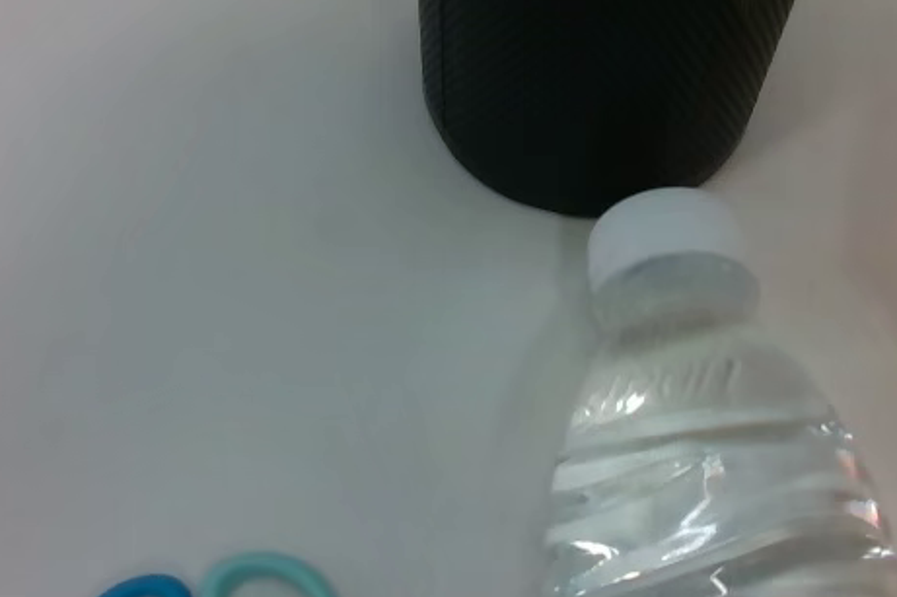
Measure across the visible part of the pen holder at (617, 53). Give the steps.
Real span ≈ 7.3 cm
Edge pixels: (421, 46), (775, 46)
Span in pixels = 775 − 421 = 354 px
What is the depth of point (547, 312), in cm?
25.5
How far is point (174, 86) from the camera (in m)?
0.278
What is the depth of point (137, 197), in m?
0.266
